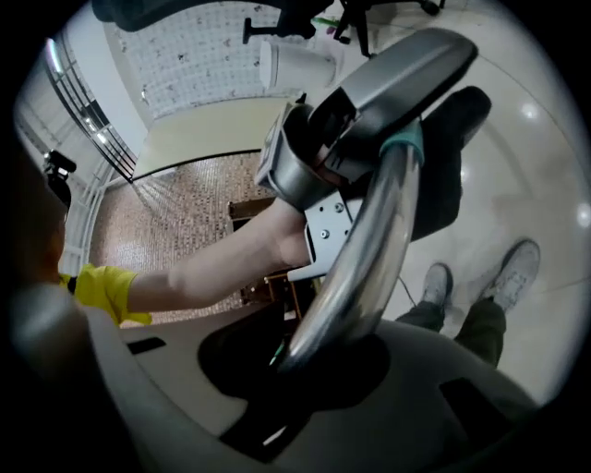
How far is point (204, 229) from where the picture was taken, in meters?
Answer: 2.16 m.
How far is point (256, 195) from where the picture was taken, in meters?
Answer: 2.53 m.
How far is point (174, 259) from where the picture was taken, in meters?
Answer: 1.91 m.
How far is point (176, 183) from where the picture was taken, in meters?
Answer: 2.41 m.
